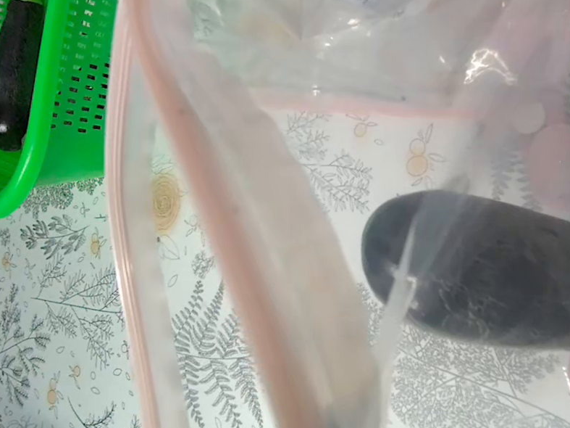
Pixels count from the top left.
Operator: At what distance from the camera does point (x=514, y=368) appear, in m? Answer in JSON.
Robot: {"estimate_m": 0.238}
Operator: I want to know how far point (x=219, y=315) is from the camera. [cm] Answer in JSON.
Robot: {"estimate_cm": 35.6}
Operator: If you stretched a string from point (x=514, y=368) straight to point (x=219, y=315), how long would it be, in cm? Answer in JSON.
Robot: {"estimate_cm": 19.6}
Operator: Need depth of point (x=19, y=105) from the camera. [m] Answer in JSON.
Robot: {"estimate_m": 0.470}
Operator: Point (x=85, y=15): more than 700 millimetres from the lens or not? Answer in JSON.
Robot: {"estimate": false}
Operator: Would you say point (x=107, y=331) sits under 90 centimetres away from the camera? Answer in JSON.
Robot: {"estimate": true}
